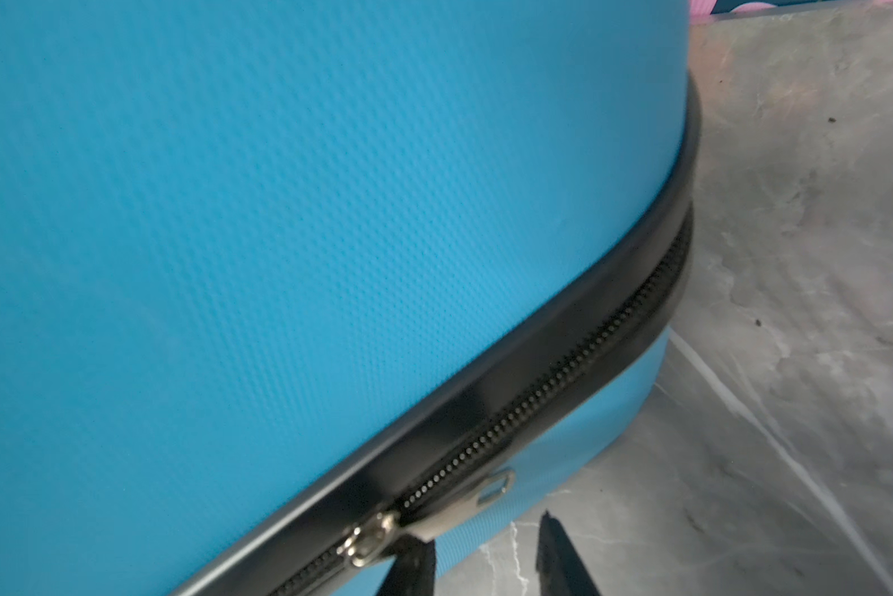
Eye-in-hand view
**Question:** Quick one: in the image, is the metal zip slider at (376,533) down or up from the luggage at (305,236)?
**Answer:** down

**Question:** In camera depth, does carrying the metal zip slider at (376,533) to the luggage at (305,236) take it farther from the lens or closer to the lens?
**Answer:** closer

**Question:** Say right or left: which way should the luggage at (305,236) move to be centred horizontally in this photo?
**Answer:** right

**Question:** Would a rightward motion of the gripper carry it toward the metal zip slider at (376,533)?
**Answer:** no

